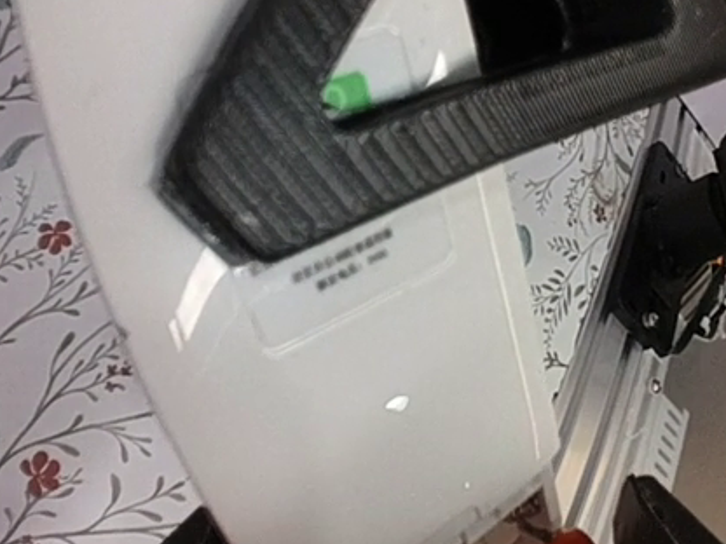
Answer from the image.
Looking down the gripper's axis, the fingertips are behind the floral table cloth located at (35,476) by 4.1 cm.
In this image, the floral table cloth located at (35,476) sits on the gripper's left.
